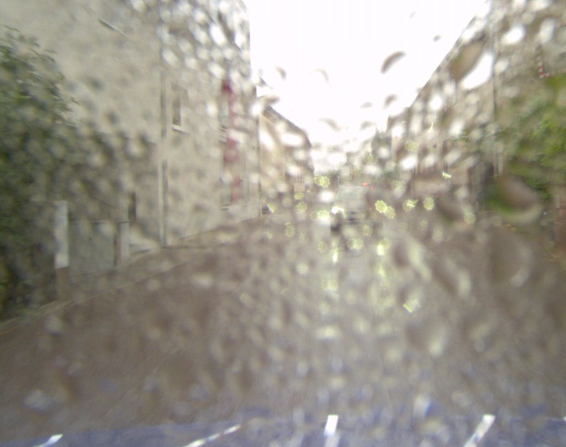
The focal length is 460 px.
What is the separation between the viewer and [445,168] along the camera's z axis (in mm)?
24024

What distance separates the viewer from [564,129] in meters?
5.93

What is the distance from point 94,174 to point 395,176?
40.2m

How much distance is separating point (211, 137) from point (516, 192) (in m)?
9.70

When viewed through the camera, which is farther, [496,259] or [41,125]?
[496,259]

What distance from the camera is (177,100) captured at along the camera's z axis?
13.9 m

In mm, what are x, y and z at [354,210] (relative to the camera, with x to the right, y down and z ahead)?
(2488, -457, 15315)

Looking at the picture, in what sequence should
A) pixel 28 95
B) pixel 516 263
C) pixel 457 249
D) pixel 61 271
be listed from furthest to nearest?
pixel 457 249
pixel 516 263
pixel 61 271
pixel 28 95

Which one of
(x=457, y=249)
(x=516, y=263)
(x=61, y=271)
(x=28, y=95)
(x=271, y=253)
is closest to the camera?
(x=28, y=95)

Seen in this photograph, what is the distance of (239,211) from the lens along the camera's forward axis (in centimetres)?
1883

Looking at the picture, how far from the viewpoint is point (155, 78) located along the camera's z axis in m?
11.7

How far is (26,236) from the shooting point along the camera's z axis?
5.93 m

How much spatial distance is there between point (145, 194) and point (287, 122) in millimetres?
19200

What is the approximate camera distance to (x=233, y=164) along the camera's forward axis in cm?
1804

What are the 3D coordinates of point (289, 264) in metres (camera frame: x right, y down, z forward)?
(0.21, 0.83, 9.83)

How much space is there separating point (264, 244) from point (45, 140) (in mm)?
7555

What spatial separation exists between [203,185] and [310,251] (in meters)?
5.14

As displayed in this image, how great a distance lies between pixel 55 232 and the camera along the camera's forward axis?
237 inches

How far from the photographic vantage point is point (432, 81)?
947 inches

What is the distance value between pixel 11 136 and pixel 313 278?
501 centimetres

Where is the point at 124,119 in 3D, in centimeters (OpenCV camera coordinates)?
(-339, -230, 1042)

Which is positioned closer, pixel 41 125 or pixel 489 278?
pixel 41 125

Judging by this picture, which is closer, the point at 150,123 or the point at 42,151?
the point at 42,151
